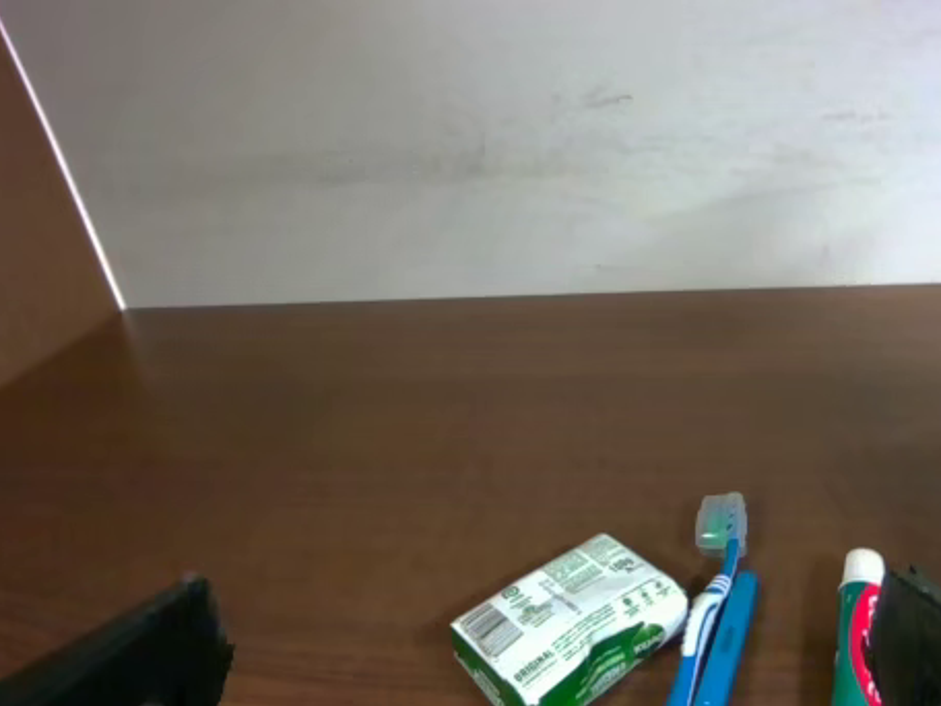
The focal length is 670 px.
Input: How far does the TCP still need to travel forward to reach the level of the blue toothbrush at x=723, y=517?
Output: The gripper's remaining advance to be level with the blue toothbrush at x=723, y=517 is 19.7 cm.
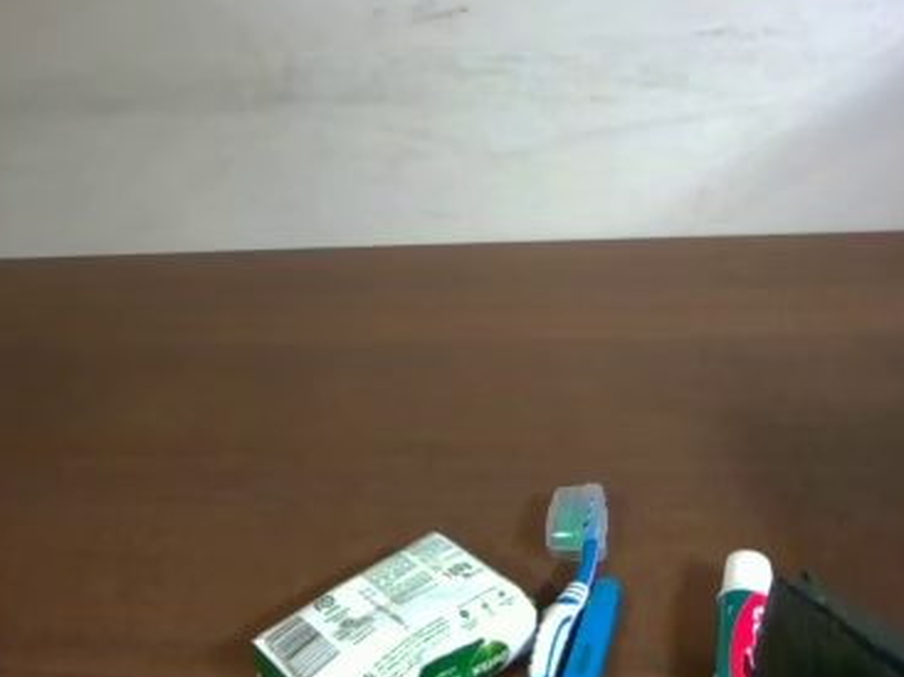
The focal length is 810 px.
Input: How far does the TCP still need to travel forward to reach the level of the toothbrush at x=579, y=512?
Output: The gripper's remaining advance to be level with the toothbrush at x=579, y=512 is 19.5 cm.
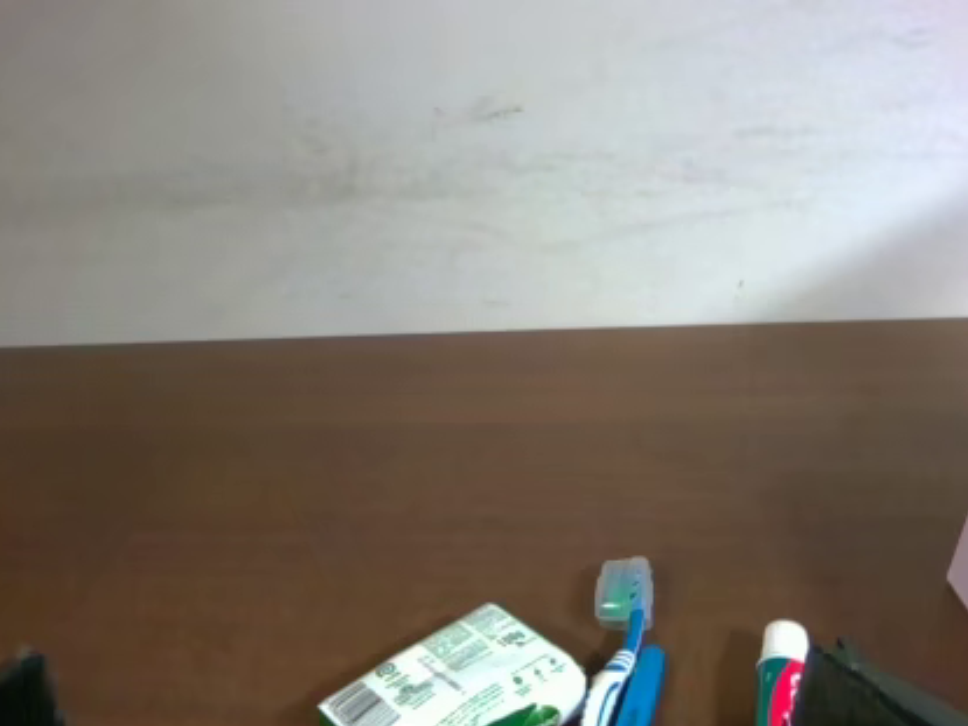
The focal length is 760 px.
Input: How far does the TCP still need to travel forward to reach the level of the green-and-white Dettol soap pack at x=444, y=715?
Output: The gripper's remaining advance to be level with the green-and-white Dettol soap pack at x=444, y=715 is 11.6 cm.
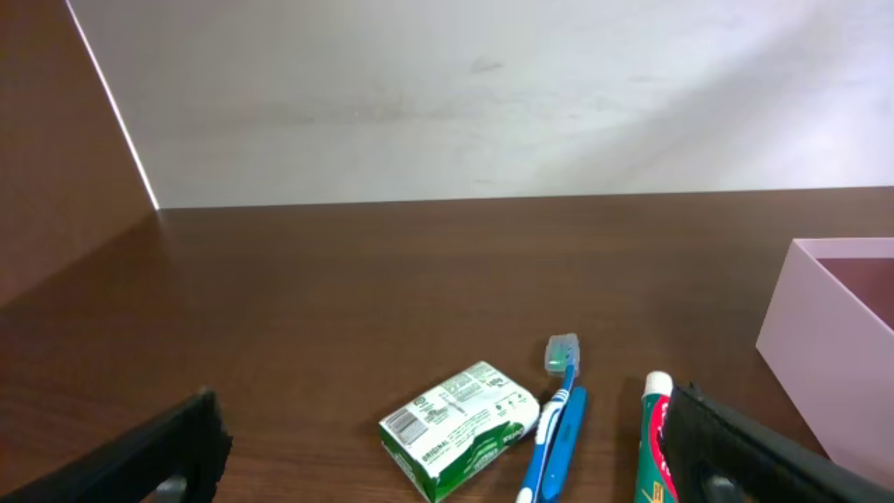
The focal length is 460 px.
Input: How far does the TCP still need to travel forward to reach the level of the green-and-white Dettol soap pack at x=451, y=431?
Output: The gripper's remaining advance to be level with the green-and-white Dettol soap pack at x=451, y=431 is 11.5 cm.
